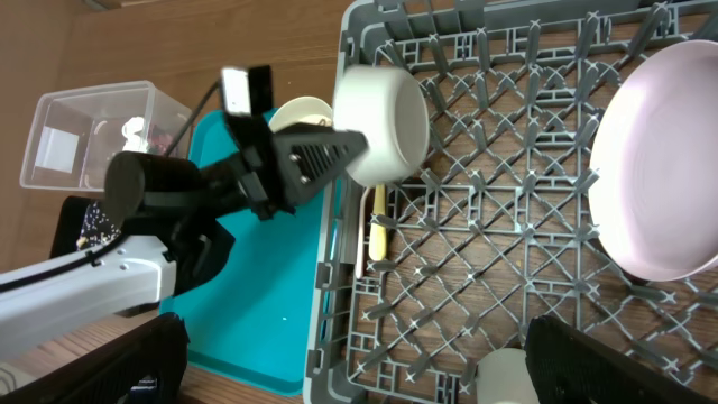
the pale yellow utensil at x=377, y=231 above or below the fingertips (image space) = Above.
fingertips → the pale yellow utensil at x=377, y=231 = 356 millimeters.
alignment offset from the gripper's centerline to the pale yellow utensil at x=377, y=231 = Right: 24 millimeters, down: 151 millimeters.
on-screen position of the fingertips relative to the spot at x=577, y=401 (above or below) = Above.
